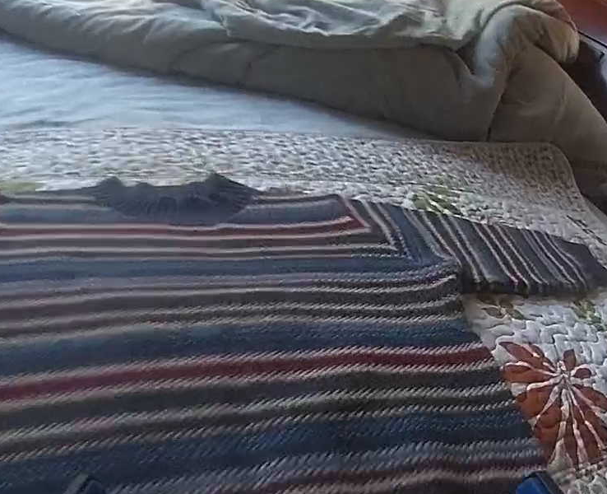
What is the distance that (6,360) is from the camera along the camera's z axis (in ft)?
1.024

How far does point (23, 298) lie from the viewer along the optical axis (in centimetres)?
36.6

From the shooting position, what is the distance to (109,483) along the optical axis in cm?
26.7

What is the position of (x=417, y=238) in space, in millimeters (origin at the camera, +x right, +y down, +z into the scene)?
(138, -12, 604)

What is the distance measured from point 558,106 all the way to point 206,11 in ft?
2.618

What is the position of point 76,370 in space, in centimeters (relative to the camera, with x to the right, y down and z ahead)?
(-16.2, 8.3, 32.6)

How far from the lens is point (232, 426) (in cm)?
32.7

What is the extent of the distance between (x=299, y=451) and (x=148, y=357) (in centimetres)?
13.1

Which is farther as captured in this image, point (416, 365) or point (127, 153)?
point (127, 153)

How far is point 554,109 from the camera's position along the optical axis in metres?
0.972

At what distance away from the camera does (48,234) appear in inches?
17.68

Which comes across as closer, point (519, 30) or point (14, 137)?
point (14, 137)

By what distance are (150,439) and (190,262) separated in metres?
0.198

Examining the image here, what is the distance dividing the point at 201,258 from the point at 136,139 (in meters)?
0.307

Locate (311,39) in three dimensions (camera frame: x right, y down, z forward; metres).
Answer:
(0.014, -0.404, 0.923)

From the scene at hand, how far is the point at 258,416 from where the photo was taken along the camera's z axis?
1.111 ft

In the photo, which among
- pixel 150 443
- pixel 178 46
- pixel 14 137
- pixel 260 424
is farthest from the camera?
pixel 178 46

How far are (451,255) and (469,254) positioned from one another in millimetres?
38

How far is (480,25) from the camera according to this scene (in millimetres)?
989

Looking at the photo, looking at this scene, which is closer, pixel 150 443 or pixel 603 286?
pixel 150 443

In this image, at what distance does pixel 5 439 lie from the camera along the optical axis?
0.867 feet

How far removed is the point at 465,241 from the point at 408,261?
13.6 centimetres

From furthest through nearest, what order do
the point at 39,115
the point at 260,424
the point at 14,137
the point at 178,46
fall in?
the point at 178,46
the point at 39,115
the point at 14,137
the point at 260,424
